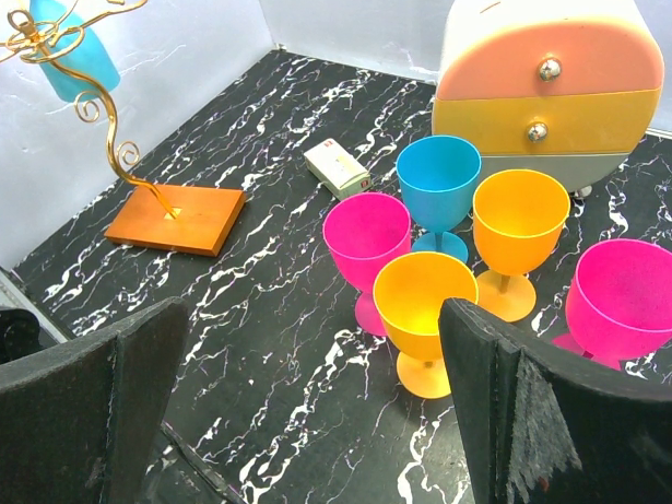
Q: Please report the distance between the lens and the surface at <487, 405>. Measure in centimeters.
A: About 10.7 cm.
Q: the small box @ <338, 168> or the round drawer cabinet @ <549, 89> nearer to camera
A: The round drawer cabinet, I think.
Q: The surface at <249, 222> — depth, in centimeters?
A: 67.4 cm, roughly.
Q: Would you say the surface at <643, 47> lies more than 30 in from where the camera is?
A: no
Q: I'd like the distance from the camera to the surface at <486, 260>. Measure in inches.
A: 16.8 in from the camera.
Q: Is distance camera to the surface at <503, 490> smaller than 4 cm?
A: no
